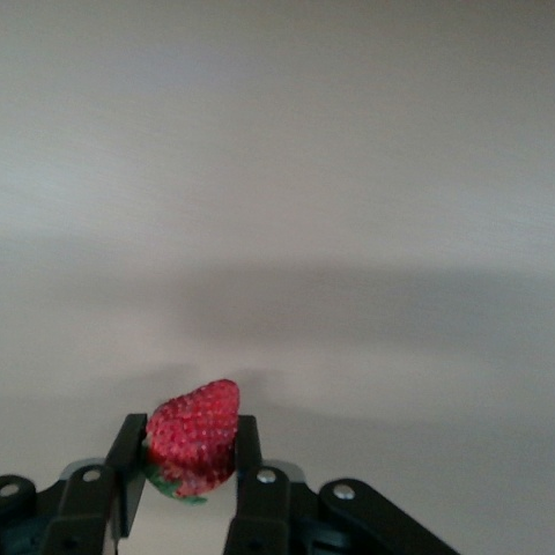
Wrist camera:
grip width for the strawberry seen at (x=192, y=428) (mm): 26
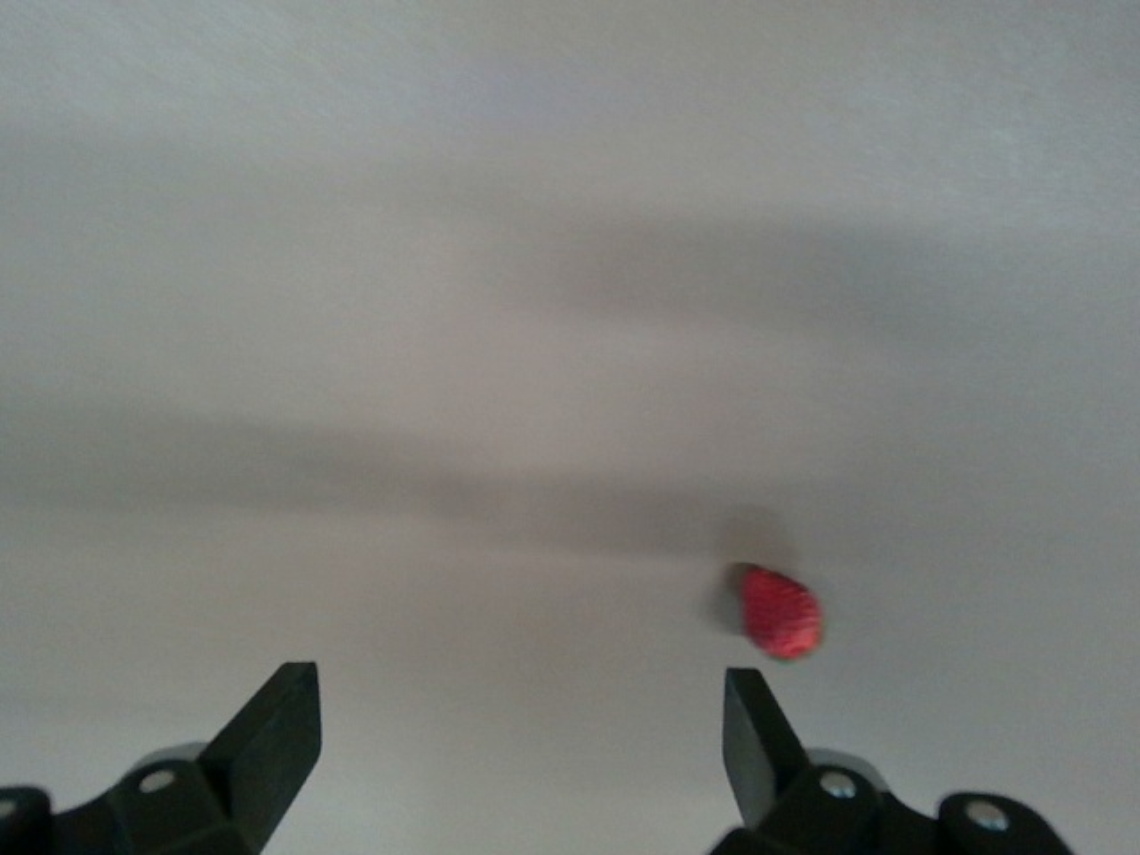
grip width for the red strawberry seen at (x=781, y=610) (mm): 29
